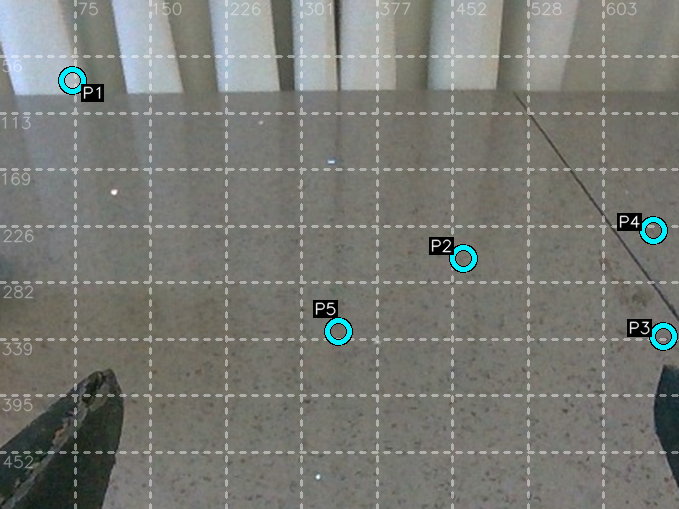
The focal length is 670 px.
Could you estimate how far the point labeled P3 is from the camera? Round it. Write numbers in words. Thirty-six centimetres.
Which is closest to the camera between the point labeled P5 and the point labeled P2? The point labeled P5.
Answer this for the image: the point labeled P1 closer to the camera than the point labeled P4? No.
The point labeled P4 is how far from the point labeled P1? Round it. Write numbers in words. Fifty-nine centimetres.
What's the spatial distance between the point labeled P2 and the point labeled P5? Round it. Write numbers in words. Eleven centimetres.
